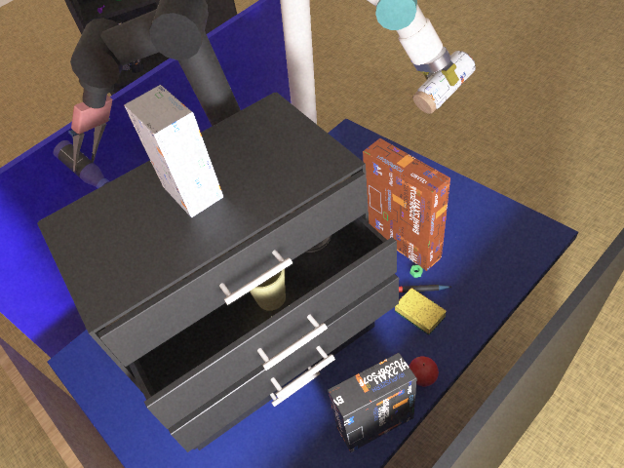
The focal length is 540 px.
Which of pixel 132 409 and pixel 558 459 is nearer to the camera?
pixel 132 409

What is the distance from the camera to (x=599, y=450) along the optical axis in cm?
180.3

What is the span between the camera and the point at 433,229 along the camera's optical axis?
3.994ft

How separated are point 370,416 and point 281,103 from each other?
1.950ft

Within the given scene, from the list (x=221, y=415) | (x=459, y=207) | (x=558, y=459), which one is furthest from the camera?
(x=558, y=459)

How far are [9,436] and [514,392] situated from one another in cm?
196.1

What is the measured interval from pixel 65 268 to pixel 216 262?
9.34 inches

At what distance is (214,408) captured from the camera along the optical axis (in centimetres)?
86.5

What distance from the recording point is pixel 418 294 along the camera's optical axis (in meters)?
1.256

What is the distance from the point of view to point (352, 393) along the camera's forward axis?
954 millimetres

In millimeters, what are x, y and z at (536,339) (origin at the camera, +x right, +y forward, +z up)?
(381, 944, -180)

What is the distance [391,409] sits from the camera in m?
1.015

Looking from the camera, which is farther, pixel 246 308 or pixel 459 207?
pixel 459 207

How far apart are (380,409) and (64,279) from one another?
591 mm

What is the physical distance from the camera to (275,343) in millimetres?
867

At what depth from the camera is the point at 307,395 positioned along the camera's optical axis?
3.823 feet

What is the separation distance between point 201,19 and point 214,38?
0.509m

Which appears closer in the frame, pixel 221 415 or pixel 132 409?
pixel 221 415

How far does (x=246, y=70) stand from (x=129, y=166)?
1.436 ft

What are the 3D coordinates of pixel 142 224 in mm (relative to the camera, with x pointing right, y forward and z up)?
(-268, 838, 15)

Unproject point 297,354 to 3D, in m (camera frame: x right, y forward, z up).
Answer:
(-0.025, 0.923, -0.206)

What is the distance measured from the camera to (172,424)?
0.832m

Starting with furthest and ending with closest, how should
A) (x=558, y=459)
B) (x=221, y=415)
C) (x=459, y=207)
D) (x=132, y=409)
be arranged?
(x=558, y=459), (x=459, y=207), (x=132, y=409), (x=221, y=415)
